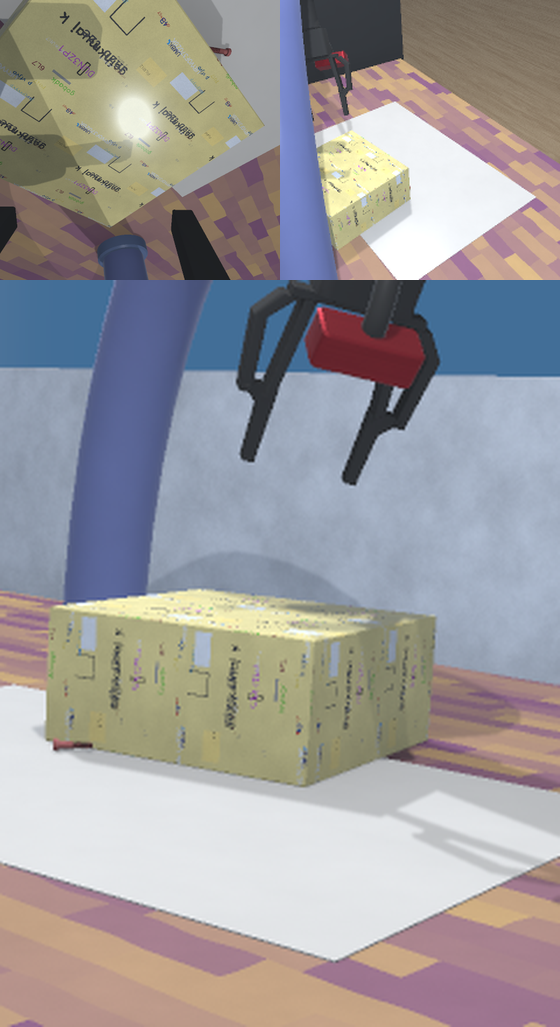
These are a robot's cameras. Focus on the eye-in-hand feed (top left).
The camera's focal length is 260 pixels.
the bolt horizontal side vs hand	right
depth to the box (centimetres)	17.6
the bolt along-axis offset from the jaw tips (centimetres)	17.8
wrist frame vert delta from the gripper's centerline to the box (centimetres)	up: 3.2
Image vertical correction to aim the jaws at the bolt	up
